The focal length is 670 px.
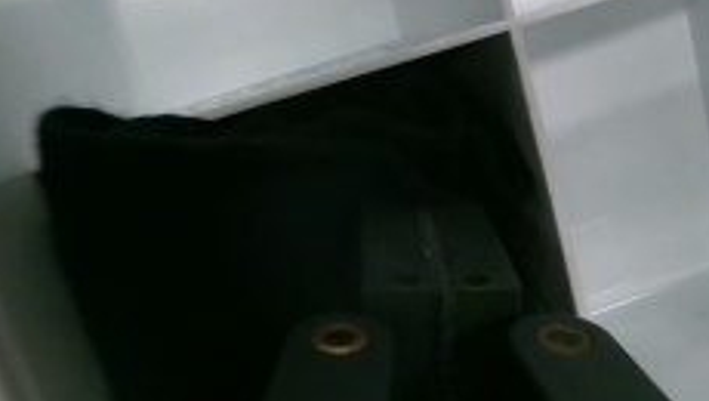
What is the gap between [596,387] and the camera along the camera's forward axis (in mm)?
64

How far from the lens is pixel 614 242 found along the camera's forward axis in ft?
0.489

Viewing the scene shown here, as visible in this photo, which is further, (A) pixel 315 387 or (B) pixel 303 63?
(B) pixel 303 63

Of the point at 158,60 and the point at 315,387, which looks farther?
the point at 158,60

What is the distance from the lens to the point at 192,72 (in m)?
0.127

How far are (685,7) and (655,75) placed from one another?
0.015m

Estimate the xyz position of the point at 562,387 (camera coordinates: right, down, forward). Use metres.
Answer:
(0.020, 0.018, 0.064)

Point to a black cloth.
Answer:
(204,235)

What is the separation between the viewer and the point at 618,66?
14.1cm

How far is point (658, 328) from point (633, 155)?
1.56 inches

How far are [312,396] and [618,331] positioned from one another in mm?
110

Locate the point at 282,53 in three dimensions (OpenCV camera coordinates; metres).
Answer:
(-0.014, -0.029, 0.129)

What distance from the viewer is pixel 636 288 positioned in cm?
15.2

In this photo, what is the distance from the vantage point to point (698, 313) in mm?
151

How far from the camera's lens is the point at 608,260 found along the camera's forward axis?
150mm

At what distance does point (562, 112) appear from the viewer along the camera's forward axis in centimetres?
14.1

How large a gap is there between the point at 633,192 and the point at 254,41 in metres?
0.088

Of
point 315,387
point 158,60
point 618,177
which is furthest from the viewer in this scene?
point 618,177
